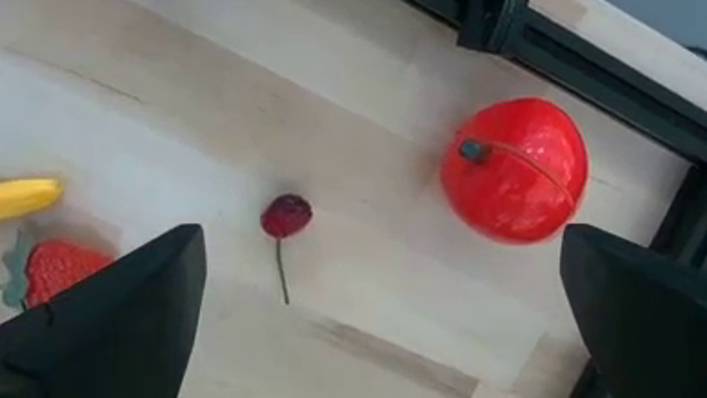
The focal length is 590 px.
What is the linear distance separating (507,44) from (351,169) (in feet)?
0.276

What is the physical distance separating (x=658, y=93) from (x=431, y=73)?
10.0cm

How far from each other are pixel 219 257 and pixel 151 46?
9.4 cm

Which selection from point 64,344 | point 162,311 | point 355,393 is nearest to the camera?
point 64,344

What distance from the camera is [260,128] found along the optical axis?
0.252 meters

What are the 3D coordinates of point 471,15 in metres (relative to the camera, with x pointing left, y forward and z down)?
(-0.047, 0.232, -0.073)

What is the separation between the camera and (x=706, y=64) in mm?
279

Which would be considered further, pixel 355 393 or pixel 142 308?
pixel 355 393

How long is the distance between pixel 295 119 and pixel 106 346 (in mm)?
193

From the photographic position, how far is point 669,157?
0.944 feet

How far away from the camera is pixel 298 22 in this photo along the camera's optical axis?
9.64 inches

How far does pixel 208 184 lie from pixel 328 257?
0.062 m

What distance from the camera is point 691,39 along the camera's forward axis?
1.176 m

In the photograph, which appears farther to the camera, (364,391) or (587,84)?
(364,391)

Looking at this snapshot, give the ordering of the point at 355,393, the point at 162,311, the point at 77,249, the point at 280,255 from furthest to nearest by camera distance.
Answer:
the point at 355,393
the point at 280,255
the point at 77,249
the point at 162,311

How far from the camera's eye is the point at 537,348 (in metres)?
0.298

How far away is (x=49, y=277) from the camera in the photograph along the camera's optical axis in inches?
8.79

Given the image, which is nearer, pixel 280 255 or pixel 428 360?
pixel 280 255

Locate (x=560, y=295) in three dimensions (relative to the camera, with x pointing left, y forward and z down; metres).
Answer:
(-0.100, 0.294, 0.046)

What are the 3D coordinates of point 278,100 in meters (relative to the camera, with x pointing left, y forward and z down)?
(0.032, 0.251, -0.042)

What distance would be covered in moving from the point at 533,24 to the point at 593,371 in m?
0.171

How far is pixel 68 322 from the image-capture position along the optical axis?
67mm

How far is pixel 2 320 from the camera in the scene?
0.251m
